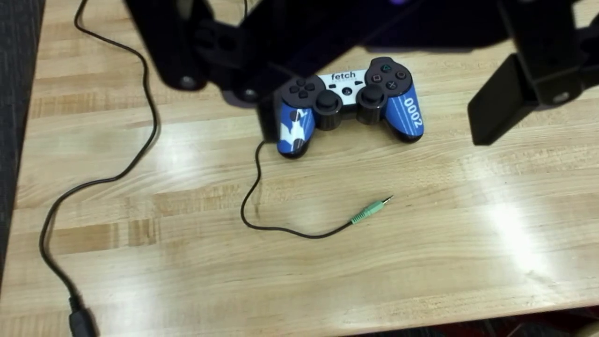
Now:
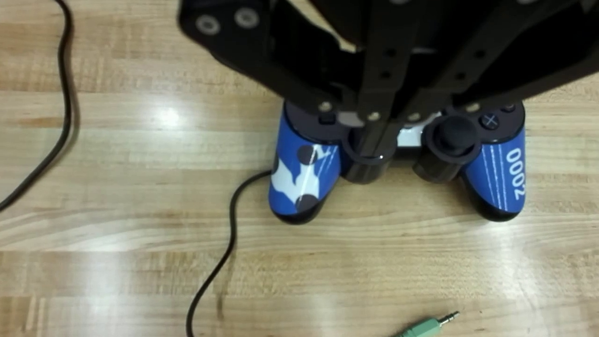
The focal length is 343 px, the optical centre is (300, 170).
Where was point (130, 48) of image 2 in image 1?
hidden
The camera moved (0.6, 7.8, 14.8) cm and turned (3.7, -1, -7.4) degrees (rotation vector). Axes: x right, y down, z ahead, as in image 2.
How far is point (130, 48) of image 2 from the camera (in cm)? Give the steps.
Same point in image 1: hidden, so can't triangulate
Depth ≈ 22.3 cm
